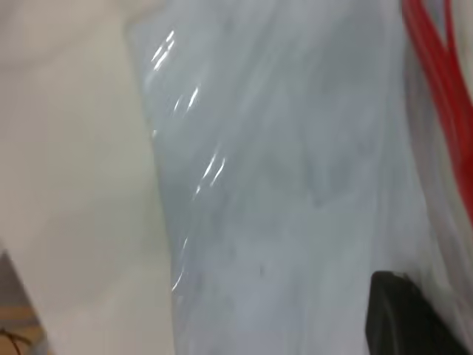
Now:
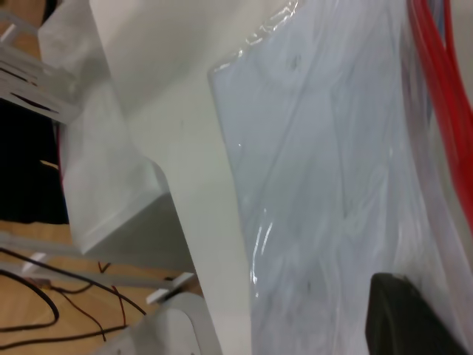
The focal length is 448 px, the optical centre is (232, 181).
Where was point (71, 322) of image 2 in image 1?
out of view
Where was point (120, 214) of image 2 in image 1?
out of view
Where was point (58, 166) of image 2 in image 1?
out of view
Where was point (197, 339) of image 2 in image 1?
out of view
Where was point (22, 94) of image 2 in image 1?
out of view
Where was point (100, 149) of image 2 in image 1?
out of view
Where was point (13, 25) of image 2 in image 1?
out of view
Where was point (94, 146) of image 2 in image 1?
out of view
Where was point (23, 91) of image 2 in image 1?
out of view
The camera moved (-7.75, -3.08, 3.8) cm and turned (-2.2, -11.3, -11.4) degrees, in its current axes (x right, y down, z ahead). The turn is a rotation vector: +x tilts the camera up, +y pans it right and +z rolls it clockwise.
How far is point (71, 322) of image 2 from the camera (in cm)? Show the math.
Same point in image 1: out of view, so can't triangulate
Depth ≈ 162.2 cm
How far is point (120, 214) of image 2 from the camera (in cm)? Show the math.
Same point in image 1: out of view, so can't triangulate
Depth ≈ 84.5 cm
